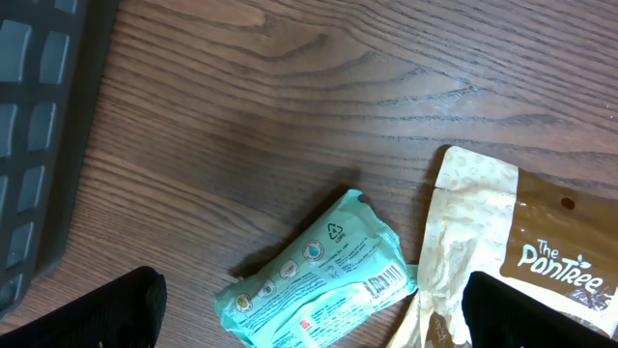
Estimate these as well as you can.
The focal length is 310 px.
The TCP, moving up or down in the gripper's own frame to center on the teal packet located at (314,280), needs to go 73 millimeters down.
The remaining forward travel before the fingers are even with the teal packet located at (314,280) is 76 millimeters.
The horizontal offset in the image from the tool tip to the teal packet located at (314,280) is 3 millimeters to the right.
